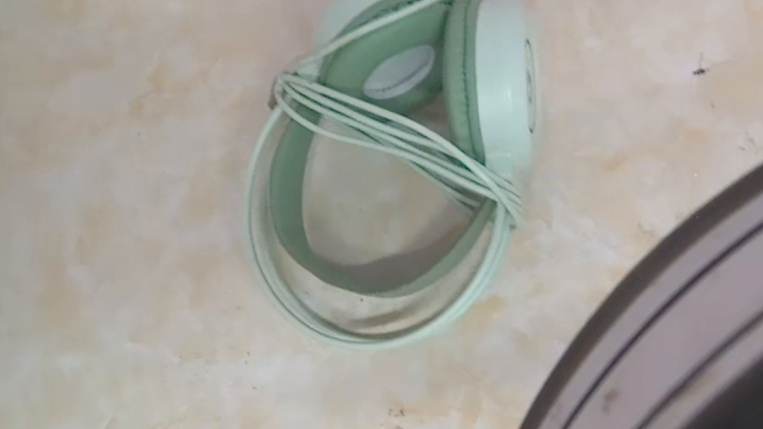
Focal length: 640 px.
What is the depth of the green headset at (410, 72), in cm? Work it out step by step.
True size: about 13.2 cm
Endpoints: (317, 41), (537, 116)
Apparent size = sqrt((537 - 317)^2 + (116 - 41)^2) = 232 px
Distance from the camera = focal length * true size / apparent size = 640 * 13.2 / 232 = 36.4 cm
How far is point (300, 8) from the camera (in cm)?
48.0
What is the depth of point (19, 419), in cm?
43.7
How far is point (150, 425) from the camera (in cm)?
42.6
